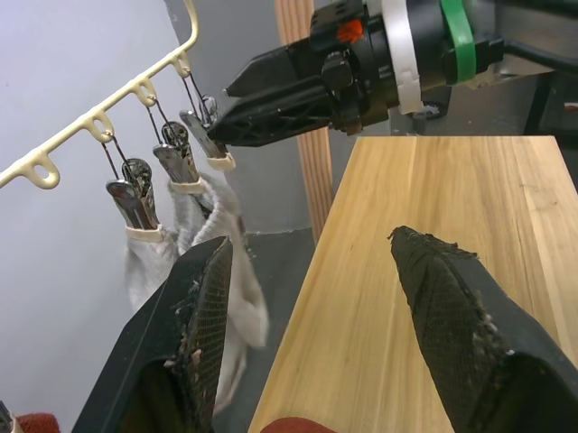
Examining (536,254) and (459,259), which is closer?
(459,259)

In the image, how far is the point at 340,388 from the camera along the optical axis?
1.032 ft

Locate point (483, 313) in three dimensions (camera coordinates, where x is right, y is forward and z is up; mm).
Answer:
(35, 63, -17)

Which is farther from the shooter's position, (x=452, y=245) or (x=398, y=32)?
(x=398, y=32)

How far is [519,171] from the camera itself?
0.463 m

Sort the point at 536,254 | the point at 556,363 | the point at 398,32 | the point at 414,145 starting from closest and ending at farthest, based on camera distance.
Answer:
the point at 556,363
the point at 398,32
the point at 536,254
the point at 414,145

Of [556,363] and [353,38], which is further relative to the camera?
[353,38]

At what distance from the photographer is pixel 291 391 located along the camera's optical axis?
324 millimetres

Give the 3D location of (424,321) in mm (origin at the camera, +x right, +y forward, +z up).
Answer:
(32, 85, -24)

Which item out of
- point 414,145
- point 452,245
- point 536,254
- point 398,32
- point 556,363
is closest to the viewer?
point 556,363

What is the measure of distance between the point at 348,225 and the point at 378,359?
177 millimetres

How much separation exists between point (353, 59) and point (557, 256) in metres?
0.336

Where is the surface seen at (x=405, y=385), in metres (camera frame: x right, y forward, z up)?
(0.100, 0.303, -0.142)

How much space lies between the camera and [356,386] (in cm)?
31.3

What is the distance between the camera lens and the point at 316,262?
42.5 centimetres

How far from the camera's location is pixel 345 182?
1.704 feet

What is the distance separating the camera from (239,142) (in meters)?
0.187

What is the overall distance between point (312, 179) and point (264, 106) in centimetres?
39.2

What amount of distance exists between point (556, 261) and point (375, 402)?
0.237m

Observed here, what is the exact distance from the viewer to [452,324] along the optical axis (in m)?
0.070

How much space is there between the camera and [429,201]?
1.469 feet

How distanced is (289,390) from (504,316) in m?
0.300

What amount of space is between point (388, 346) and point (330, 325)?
0.061 meters
